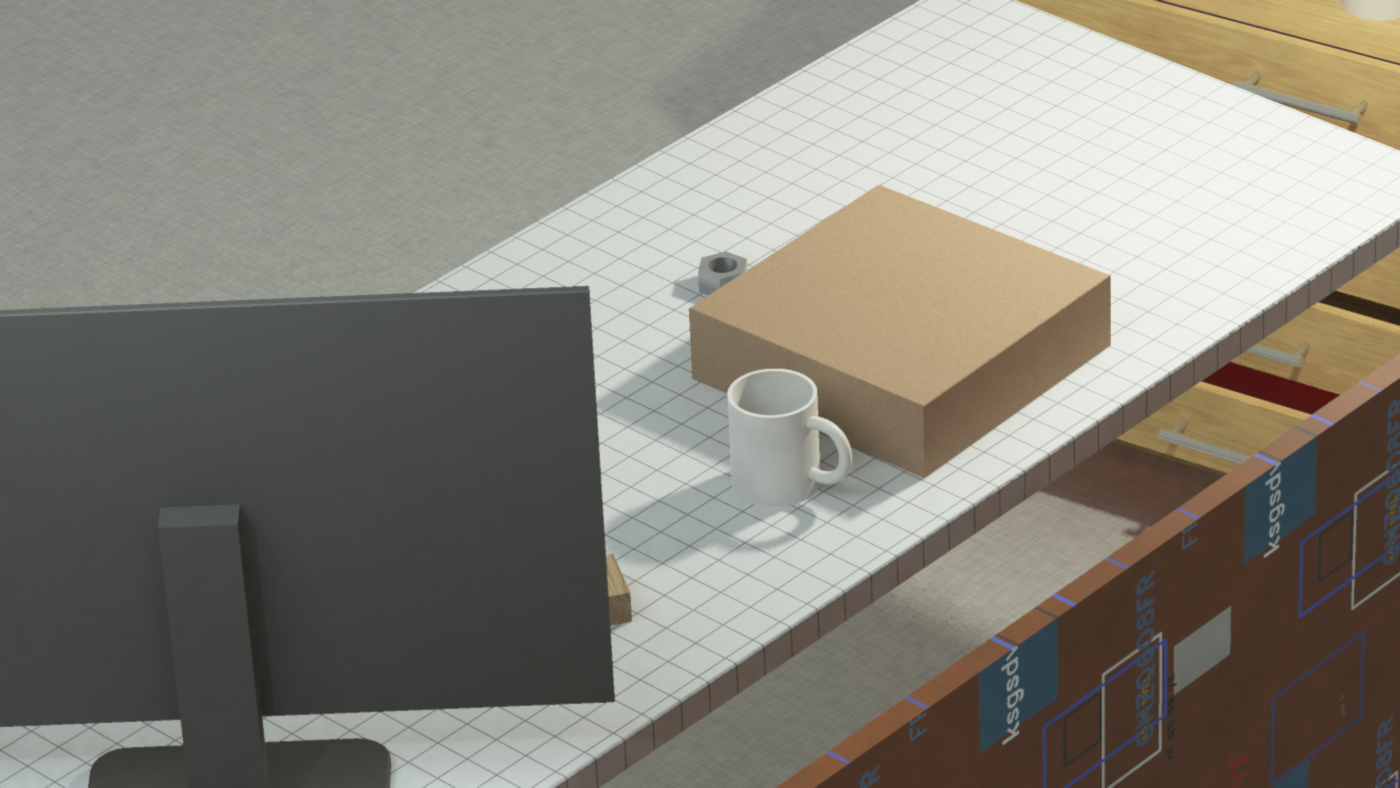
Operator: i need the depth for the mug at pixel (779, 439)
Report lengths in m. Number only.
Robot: 4.14
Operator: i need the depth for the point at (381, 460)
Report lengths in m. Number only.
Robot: 3.69
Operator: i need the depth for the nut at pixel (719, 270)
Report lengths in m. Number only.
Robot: 4.46
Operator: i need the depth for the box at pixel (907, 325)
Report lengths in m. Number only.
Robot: 4.26
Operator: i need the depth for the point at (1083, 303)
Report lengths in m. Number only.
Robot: 4.30
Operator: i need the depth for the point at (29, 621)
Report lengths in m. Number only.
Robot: 3.76
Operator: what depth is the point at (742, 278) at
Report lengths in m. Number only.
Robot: 4.33
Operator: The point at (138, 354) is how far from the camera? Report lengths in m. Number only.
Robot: 3.64
